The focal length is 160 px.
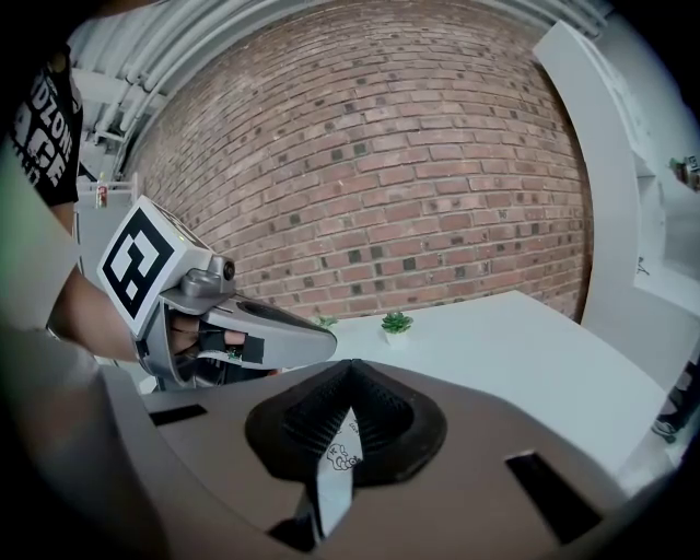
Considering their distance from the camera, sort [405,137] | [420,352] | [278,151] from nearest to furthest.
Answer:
[420,352] < [405,137] < [278,151]

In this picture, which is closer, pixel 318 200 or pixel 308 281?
pixel 318 200

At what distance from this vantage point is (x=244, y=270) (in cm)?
64.2

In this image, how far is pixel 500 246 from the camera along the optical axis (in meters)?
0.47

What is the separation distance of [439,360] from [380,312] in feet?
0.98

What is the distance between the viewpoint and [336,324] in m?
0.60

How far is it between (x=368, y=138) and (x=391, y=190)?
7.84 inches

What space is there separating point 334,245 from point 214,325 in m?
0.50

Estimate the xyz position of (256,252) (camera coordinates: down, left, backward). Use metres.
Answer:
(-0.112, 0.397, -0.609)

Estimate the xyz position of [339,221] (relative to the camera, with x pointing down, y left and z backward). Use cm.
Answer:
(-19.5, 4.8, -53.2)

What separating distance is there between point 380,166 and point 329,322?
1.685 ft

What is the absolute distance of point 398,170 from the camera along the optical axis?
459 millimetres

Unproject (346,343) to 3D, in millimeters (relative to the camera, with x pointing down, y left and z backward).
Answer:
(190, 23, -464)

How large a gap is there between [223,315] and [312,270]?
51.7 cm

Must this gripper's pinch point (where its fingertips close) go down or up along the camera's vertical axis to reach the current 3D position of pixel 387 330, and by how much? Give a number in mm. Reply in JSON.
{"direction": "down", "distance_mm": 74}

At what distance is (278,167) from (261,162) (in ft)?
0.28

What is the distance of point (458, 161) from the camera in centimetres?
41.7

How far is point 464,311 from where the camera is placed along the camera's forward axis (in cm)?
47.6

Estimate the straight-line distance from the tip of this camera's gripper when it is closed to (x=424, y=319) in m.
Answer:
0.46

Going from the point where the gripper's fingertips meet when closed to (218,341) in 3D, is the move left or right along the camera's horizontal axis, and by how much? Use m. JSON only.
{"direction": "left", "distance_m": 0.079}

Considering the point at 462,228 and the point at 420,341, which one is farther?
the point at 462,228

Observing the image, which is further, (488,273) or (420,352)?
(488,273)

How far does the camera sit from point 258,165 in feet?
1.68

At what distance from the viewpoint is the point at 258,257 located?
614 mm

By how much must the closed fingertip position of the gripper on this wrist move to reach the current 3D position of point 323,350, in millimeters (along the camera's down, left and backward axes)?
(4, 18, -18)

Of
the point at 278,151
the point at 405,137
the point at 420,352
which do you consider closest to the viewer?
the point at 420,352

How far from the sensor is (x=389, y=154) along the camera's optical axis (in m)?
0.45
